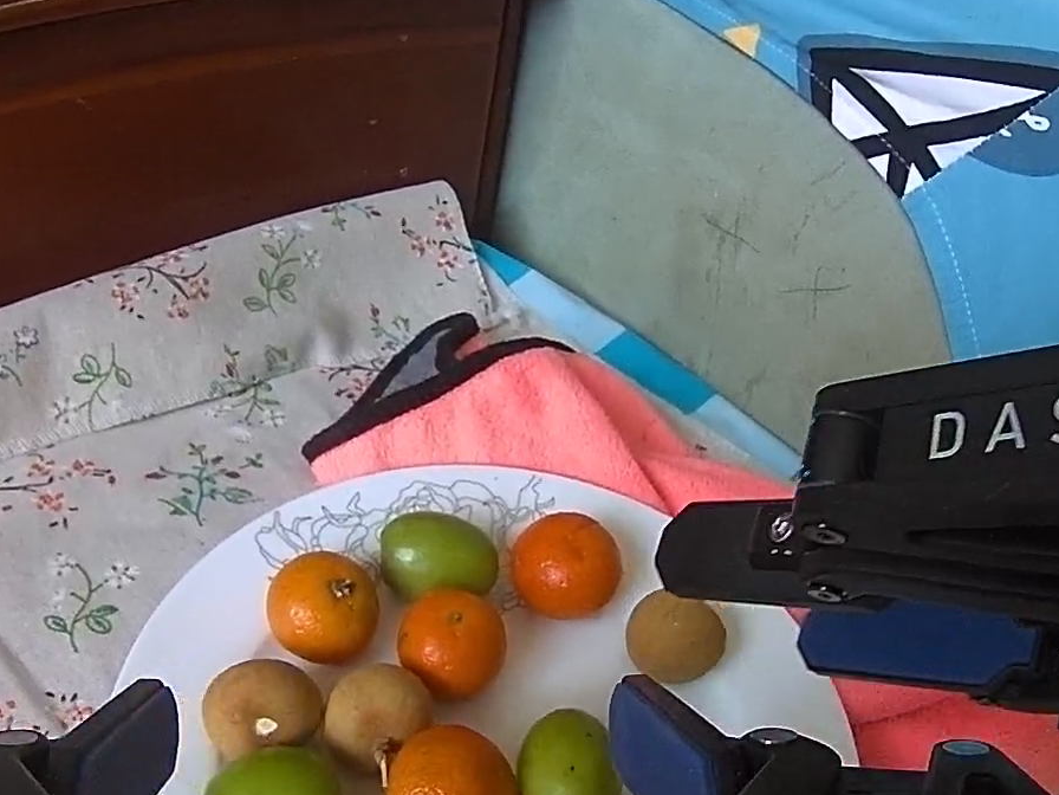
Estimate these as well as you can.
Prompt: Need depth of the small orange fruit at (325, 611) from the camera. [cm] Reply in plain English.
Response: 23.3 cm, roughly.

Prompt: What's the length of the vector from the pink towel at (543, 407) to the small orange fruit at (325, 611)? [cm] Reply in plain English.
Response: Around 11.7 cm.

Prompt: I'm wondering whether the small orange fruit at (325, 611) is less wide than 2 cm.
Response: No

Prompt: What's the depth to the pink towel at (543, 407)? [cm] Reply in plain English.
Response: About 30.4 cm from the camera.

